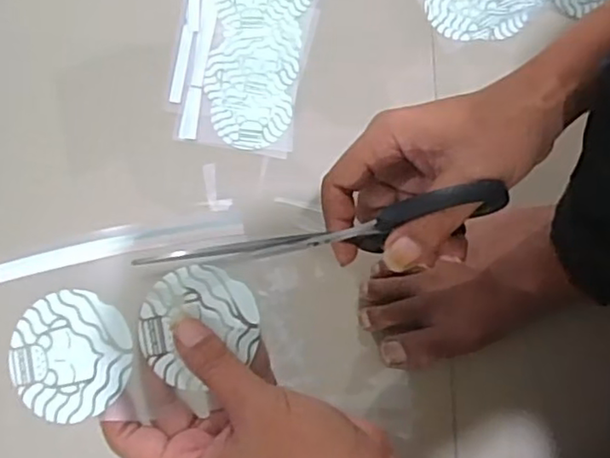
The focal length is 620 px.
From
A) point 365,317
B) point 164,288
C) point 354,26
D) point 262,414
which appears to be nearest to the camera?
point 262,414

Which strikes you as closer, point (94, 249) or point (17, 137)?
point (94, 249)

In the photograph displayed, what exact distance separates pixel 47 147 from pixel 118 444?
311mm

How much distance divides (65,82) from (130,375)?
12.90 inches

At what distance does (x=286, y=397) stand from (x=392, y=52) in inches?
14.52

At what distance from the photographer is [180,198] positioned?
1.748ft

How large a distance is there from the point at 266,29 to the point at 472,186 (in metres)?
0.308

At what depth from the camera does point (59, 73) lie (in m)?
0.546

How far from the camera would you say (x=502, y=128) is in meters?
0.349

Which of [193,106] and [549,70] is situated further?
[193,106]

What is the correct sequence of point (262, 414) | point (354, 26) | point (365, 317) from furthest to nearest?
1. point (354, 26)
2. point (365, 317)
3. point (262, 414)

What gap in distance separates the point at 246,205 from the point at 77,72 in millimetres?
197

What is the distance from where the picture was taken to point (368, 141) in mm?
371

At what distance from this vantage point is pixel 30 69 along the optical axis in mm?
546

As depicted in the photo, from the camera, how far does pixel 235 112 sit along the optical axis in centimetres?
55.0

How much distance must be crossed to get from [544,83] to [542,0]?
0.903ft

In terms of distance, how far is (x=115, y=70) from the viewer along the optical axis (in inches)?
21.57

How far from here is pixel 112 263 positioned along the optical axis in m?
0.335

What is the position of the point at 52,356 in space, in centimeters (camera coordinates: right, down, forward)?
(-13.5, 6.9, 32.3)

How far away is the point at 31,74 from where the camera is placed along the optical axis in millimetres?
545

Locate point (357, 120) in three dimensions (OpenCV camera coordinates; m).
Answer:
(0.046, -0.097, 0.564)

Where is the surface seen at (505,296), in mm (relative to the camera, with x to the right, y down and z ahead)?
(148, 50, 479)

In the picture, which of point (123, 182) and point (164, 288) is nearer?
point (164, 288)
